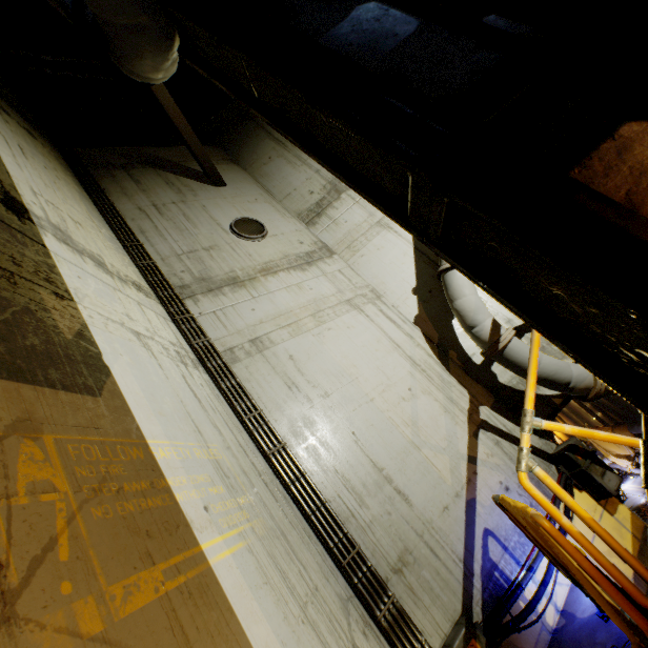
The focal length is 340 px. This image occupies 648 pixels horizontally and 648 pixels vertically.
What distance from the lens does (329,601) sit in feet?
9.85

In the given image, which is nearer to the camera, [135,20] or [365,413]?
[135,20]

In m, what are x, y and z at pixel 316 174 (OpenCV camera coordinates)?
(-0.21, -3.99, 8.90)

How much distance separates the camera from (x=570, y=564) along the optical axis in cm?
293

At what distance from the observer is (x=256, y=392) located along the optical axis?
4873mm

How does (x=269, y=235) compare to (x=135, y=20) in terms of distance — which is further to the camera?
(x=269, y=235)

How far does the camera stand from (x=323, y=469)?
440cm

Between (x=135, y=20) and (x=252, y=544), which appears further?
(x=252, y=544)

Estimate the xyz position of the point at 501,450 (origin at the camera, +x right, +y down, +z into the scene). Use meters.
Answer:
(2.82, 2.01, 5.37)

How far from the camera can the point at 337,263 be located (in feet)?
25.0

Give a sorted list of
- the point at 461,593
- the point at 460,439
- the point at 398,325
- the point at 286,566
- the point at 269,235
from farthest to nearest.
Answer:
the point at 269,235 > the point at 398,325 > the point at 460,439 > the point at 461,593 > the point at 286,566

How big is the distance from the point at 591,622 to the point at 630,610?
140 cm

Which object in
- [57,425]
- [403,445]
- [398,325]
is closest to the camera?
[57,425]

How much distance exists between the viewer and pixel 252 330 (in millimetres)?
5635

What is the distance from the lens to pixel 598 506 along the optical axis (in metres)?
5.16

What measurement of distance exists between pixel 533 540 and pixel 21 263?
5.77m

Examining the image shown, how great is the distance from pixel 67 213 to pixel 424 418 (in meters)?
6.13

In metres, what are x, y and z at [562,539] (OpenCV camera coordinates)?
(1.99, 1.79, 2.83)

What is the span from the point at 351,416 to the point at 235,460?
206cm

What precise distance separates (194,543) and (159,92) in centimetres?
743

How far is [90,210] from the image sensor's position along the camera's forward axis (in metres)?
6.06

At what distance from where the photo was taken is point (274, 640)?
2059mm

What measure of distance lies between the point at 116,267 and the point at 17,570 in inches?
175
